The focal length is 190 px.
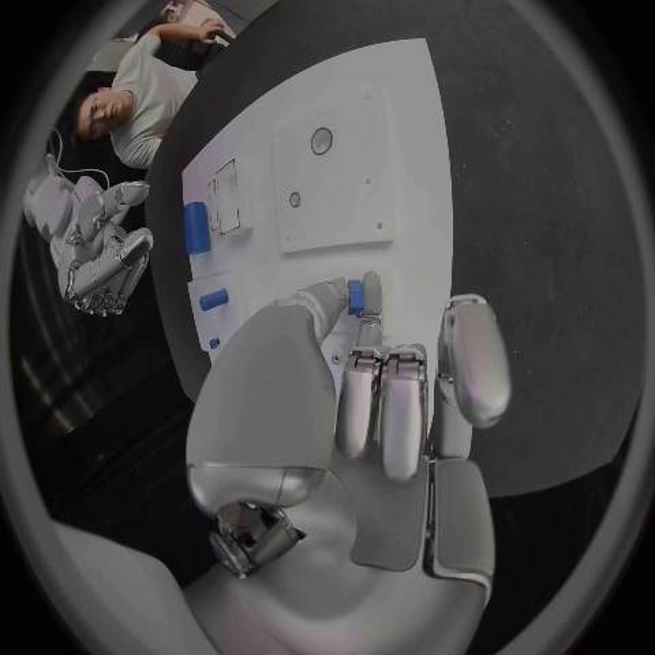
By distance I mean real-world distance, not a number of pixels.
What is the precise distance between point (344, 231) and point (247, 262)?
0.422ft

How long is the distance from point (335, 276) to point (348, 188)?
0.062 m

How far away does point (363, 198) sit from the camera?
0.135m

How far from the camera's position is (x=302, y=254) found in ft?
0.580

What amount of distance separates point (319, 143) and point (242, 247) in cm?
13.4

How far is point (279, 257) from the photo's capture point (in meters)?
0.189

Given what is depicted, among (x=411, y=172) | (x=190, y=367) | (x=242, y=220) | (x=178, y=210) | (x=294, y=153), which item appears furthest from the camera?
(x=190, y=367)

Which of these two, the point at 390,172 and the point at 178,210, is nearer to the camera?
the point at 390,172

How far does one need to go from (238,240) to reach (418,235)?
0.665 feet

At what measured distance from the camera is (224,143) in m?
0.177

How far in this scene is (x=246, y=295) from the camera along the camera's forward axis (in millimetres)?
223

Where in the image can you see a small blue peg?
(356, 296)

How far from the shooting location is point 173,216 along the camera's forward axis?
0.268 meters

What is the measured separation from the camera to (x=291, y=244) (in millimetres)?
172

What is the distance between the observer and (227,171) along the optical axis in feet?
0.553

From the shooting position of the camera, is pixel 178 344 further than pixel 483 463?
Yes

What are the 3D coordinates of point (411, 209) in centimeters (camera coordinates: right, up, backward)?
(6.4, 7.5, -12.8)

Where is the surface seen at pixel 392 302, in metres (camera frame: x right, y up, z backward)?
(0.053, 0.018, -0.153)
